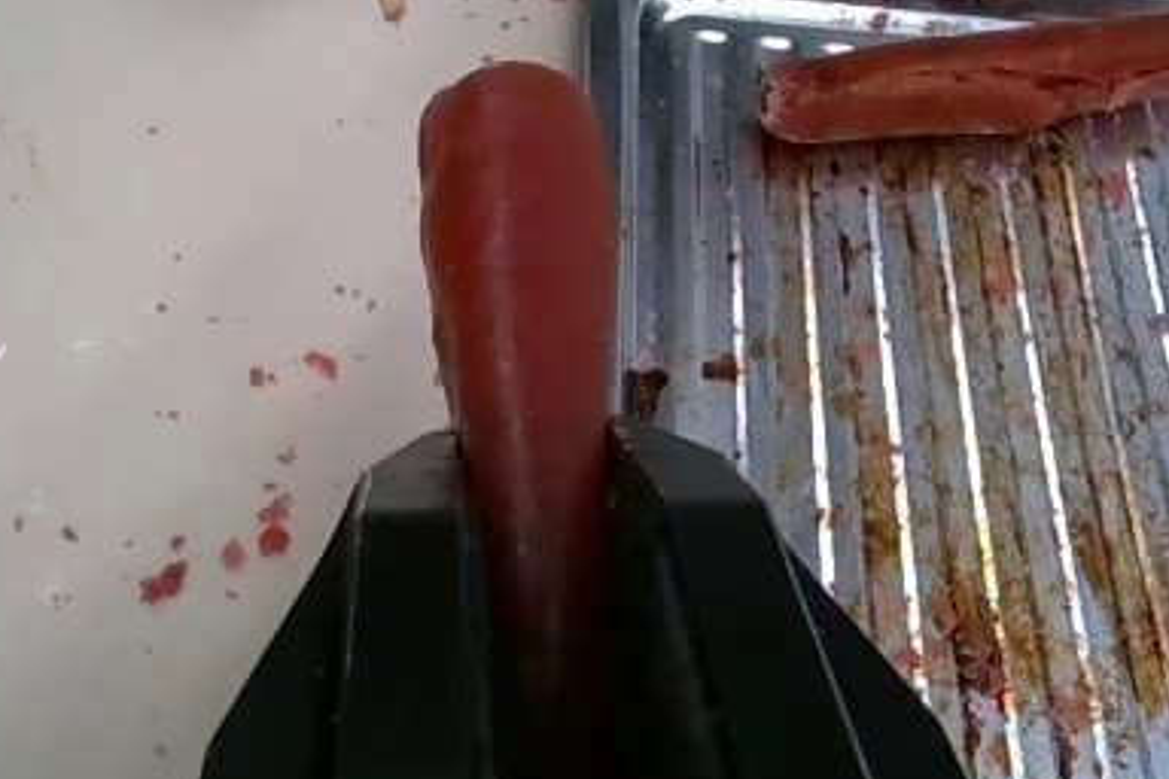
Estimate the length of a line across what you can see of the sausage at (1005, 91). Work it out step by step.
Real size ≈ 1.8 cm
Edges: (998, 32), (1011, 132)
Apparent size = √((1011 − 998)² + (132 − 32)²) = 101 px
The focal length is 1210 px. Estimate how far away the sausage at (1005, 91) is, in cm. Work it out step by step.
Depth = focal length × real size / apparent size = 1210 × 1.8 / 101 = 21.6 cm
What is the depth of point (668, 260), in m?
0.201
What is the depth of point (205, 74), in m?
0.220
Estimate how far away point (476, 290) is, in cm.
9.0
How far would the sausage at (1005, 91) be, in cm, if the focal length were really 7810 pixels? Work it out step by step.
Depth = focal length × real size / apparent size = 7810 × 1.8 / 101 = 139.2 cm
